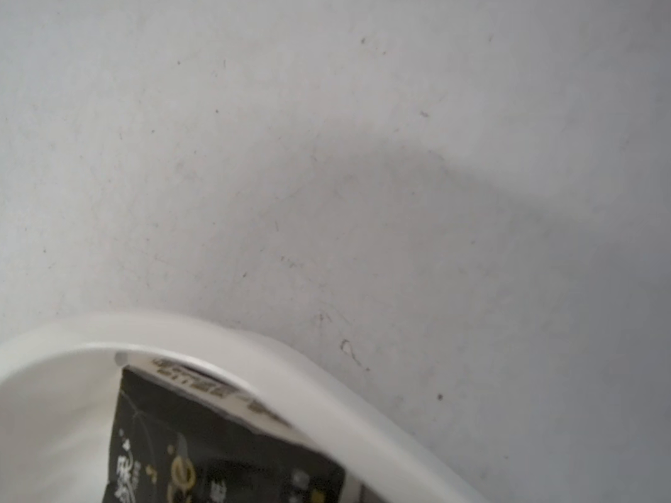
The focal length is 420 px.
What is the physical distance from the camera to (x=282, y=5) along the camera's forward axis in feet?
0.406

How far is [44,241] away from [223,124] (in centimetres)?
7.0

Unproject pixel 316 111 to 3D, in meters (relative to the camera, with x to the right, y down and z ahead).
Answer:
(-0.007, -0.036, 0.122)

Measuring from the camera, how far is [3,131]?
0.419 ft

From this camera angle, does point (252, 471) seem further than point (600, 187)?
No

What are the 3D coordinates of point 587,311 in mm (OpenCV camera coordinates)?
(59, 14, 116)

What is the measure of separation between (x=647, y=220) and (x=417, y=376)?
0.206ft

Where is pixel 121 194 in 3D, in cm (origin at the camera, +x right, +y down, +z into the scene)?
(-6.7, -1.7, 12.4)

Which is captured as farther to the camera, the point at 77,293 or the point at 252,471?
the point at 77,293

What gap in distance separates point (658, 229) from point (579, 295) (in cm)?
2.1

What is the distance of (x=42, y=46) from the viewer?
0.420 feet

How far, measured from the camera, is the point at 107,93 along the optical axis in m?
0.126

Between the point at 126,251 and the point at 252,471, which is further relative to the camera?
the point at 126,251

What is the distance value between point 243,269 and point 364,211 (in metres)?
0.037

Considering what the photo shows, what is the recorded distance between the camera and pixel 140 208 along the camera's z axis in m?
0.124

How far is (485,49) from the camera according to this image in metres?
0.120

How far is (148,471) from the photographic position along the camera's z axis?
0.282ft

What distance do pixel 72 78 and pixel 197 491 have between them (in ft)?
0.401

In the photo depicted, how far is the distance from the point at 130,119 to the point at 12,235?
56 millimetres

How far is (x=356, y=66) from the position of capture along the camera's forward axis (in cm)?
12.2

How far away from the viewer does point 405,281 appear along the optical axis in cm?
11.9
